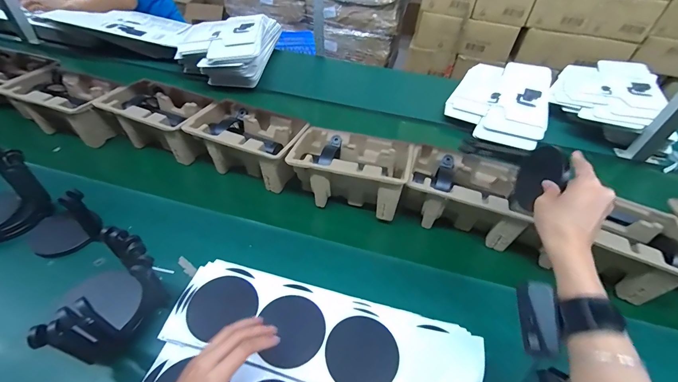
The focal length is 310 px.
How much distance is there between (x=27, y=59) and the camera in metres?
0.775

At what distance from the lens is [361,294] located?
0.519 meters

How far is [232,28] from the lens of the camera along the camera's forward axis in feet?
3.500

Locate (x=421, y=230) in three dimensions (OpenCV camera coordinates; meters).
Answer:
(0.170, 0.081, 0.632)

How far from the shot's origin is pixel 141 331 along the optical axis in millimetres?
422

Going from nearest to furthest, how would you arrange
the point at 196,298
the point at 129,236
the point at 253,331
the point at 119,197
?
the point at 253,331, the point at 129,236, the point at 196,298, the point at 119,197

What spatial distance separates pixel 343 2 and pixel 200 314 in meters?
1.828

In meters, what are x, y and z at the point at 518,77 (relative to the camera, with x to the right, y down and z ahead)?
(0.632, -0.401, 1.083)

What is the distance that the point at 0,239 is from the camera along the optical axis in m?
0.519

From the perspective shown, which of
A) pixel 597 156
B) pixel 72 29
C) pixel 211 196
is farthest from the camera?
pixel 72 29

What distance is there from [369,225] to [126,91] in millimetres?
635

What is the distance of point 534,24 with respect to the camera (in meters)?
1.497

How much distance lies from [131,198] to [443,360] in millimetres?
623

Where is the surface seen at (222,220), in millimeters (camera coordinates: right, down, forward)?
(-222, 56, 585)

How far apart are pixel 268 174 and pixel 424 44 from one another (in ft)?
4.769

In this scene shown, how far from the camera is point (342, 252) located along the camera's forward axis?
0.550 meters

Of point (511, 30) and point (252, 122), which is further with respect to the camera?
point (511, 30)

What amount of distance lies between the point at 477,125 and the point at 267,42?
2.641 feet

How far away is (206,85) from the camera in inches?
39.72

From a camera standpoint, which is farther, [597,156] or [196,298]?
[597,156]

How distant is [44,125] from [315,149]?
66.1 cm

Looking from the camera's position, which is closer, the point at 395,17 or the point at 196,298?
the point at 196,298

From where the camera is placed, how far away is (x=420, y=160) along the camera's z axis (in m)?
0.640
